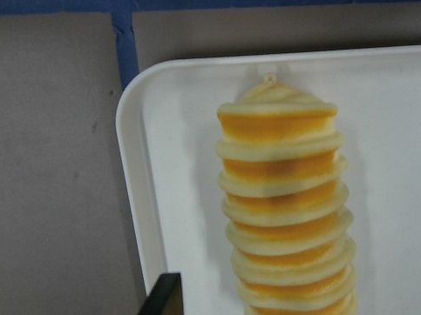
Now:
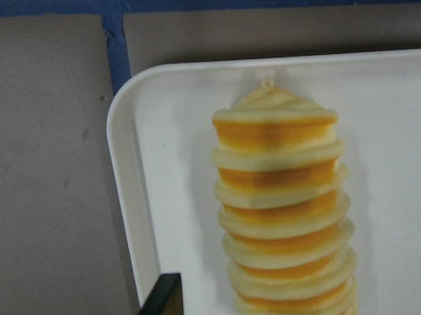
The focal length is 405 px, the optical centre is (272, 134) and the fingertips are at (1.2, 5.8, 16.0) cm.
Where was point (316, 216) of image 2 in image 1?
[317, 204]
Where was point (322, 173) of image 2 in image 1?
[322, 164]
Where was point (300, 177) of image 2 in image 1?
[301, 167]
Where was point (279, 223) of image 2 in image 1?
[282, 212]
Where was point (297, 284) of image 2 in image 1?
[298, 270]
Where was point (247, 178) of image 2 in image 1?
[251, 168]
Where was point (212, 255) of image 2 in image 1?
[216, 244]
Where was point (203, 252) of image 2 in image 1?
[207, 241]
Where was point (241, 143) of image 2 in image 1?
[245, 135]
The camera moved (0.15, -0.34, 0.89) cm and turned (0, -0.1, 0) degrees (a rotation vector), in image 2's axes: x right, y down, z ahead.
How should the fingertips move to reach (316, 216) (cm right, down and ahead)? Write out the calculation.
In image 1: (317, 204)
Lens distortion: small, but the point shifts too little to triangulate reliably
Estimated depth: about 18.3 cm
Right of the camera = (x - centre x) * depth / focal length = (316 - 272) * 18.3 / 405 = 2.0 cm
Down from the camera = (y - centre y) * depth / focal length = (216 - 134) * 18.3 / 405 = 3.7 cm
Offset = (right, down, depth) - fingertips = (2.0, 3.7, 18.3) - (1.2, 5.8, 16.0) = (0.8, -2.1, 2.3) cm
Between the fingers? no
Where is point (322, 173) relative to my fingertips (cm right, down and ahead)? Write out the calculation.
In image 1: (322, 164)
Lens distortion: small
Without the rotation = (322, 164) rotated by (0, 0.1, 0) degrees = (323, 164)
Shift in y = 164 - 173 = -9 px, too small to triangulate
Estimated depth: about 18.0 cm
Right of the camera = (x - centre x) * depth / focal length = (322 - 272) * 18.0 / 405 = 2.2 cm
Down from the camera = (y - centre y) * depth / focal length = (173 - 134) * 18.0 / 405 = 1.7 cm
Offset = (right, down, depth) - fingertips = (2.2, 1.7, 18.0) - (1.2, 5.8, 16.0) = (1.0, -4.1, 2.0) cm
Between the fingers? no
